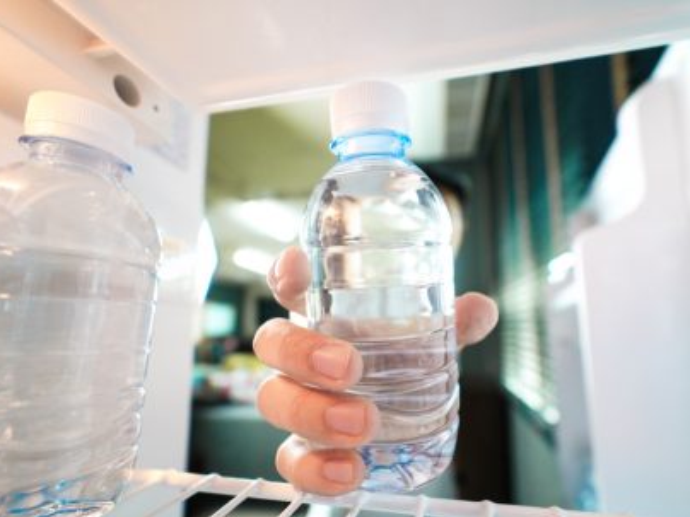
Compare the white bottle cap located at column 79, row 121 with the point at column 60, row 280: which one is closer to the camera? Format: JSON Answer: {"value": "white bottle cap located at column 79, row 121"}
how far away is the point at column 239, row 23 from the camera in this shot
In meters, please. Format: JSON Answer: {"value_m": 0.119}
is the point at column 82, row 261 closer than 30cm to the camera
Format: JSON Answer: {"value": true}
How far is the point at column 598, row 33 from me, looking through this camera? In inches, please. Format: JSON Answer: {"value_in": 4.6}
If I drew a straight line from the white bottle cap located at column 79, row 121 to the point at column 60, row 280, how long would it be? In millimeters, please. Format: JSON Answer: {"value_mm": 56}
